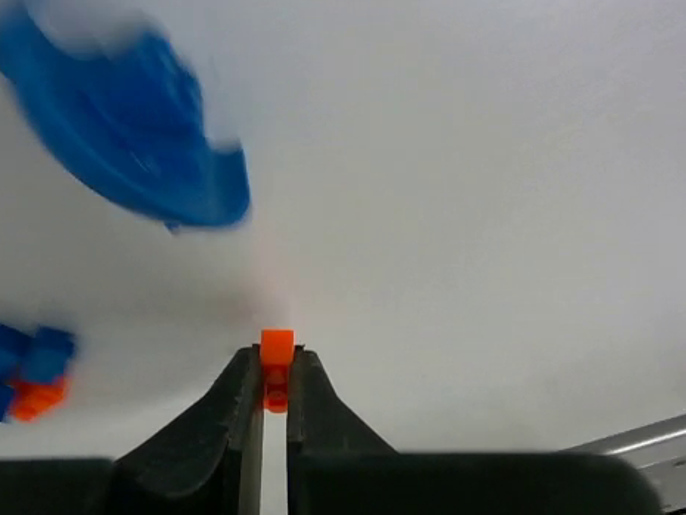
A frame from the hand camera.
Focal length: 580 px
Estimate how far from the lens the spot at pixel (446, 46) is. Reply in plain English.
In this image, the depth of the spot at pixel (446, 46) is roughly 11cm.
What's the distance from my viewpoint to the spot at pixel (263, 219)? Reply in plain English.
Along the camera's viewing axis, the spot at pixel (263, 219) is 14cm out.
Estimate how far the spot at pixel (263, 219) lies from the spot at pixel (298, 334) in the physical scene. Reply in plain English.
Going straight from the spot at pixel (298, 334) to the spot at pixel (263, 219) covers 5cm.
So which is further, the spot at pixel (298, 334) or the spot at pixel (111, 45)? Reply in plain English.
Of the pair the spot at pixel (298, 334) and the spot at pixel (111, 45), the one farther out is the spot at pixel (298, 334).
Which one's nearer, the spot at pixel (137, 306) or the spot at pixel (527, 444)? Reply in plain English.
Looking at the spot at pixel (137, 306) and the spot at pixel (527, 444), what sits nearer the lens is the spot at pixel (137, 306).
